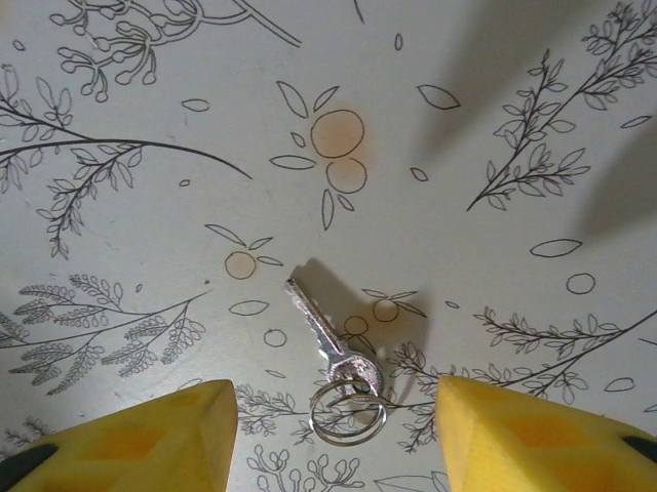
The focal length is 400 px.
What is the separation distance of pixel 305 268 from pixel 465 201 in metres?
0.043

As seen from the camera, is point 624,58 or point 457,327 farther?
point 457,327

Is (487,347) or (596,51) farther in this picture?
(487,347)

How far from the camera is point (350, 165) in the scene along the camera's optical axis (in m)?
0.097

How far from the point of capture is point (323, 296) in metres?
0.106

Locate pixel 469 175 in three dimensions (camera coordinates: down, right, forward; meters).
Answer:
(-0.016, 0.032, 0.094)

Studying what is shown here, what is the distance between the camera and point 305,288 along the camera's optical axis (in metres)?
0.107

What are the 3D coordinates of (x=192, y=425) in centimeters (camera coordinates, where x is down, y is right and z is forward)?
(3.2, -2.4, 7.0)

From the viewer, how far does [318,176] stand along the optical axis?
0.323 feet

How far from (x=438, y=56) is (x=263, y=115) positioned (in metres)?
0.042

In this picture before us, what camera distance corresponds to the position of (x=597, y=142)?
0.088 meters

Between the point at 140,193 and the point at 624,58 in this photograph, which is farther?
the point at 140,193

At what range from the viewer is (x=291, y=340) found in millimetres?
111

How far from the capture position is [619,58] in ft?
0.273

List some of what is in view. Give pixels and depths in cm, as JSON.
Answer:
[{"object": "key", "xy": [326, 340], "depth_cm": 10.9}, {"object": "table", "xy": [123, 154], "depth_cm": 10.3}]

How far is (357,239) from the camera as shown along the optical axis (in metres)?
0.101

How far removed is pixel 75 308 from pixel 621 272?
148 millimetres

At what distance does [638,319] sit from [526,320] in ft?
0.086
